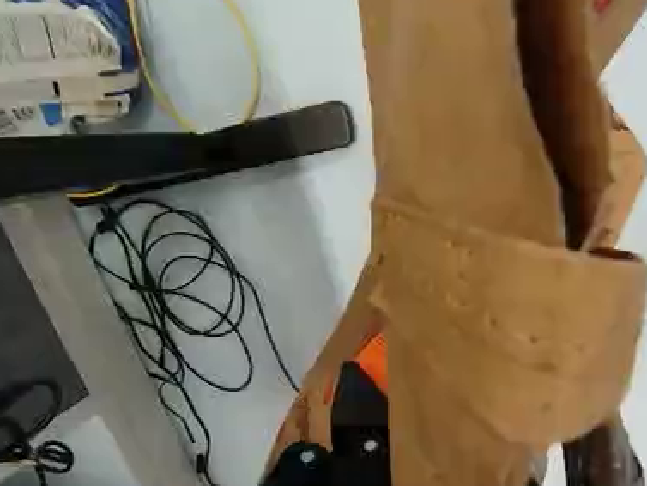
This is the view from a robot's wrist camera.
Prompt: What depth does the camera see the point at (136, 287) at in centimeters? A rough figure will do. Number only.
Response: 94

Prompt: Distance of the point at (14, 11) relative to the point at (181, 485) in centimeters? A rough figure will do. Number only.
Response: 94

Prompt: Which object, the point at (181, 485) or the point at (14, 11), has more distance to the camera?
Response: point at (181, 485)

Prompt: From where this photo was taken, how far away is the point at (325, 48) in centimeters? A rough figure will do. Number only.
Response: 66

